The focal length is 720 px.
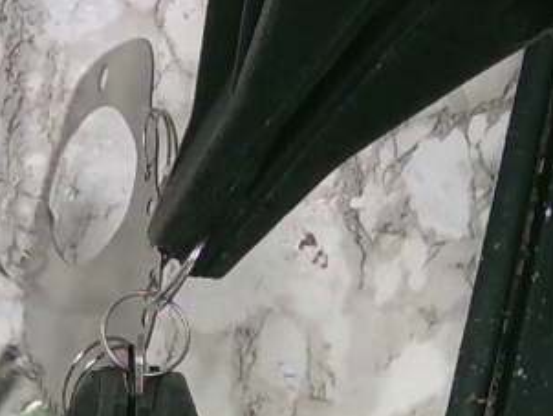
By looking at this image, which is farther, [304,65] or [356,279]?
[356,279]

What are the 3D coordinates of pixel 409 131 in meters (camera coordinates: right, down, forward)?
(0.069, -0.039, 0.401)

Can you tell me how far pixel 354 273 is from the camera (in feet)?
1.239

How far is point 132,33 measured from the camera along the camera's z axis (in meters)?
0.370

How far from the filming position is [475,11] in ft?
0.358

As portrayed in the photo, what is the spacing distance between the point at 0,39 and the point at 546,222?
30.3 cm

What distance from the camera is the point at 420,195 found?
15.59 inches

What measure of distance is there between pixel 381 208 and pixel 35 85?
0.614ft

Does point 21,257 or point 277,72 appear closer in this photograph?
point 277,72

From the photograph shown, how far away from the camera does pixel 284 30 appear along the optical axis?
0.114 meters

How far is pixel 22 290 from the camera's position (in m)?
0.331

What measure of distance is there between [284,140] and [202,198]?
0.019m

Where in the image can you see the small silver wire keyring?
(143, 332)

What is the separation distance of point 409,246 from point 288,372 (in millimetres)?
93

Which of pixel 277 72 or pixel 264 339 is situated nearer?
pixel 277 72

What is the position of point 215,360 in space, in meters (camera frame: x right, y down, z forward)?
(-0.030, 0.075, 0.350)

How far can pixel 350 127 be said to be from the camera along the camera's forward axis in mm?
125

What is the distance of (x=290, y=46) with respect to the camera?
0.380 feet
